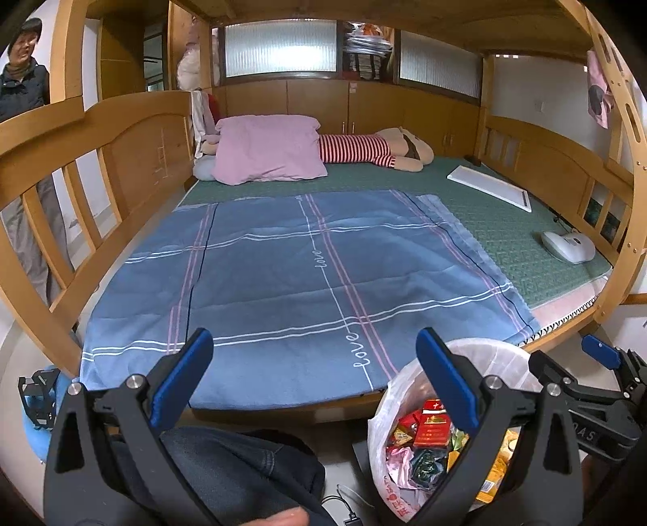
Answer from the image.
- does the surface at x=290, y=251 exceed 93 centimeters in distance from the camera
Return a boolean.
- False
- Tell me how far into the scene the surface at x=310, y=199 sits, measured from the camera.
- Around 85.1 centimeters.
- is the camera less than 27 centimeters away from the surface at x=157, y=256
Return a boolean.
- False
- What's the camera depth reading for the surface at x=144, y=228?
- Around 68.4 centimeters.
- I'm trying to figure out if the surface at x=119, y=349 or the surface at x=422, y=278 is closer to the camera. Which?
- The surface at x=119, y=349.
